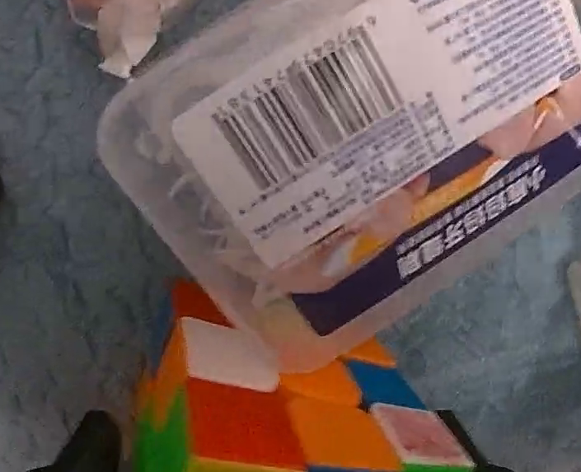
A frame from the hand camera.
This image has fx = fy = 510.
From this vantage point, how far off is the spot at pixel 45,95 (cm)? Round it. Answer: Its depth is about 10 cm.
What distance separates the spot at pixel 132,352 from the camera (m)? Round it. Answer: Close to 0.13 m.
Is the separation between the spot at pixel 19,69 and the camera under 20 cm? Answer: Yes.
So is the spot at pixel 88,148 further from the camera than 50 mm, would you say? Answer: Yes.
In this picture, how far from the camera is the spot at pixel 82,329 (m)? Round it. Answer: Approximately 0.12 m.
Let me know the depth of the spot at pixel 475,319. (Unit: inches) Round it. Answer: 6 in from the camera.
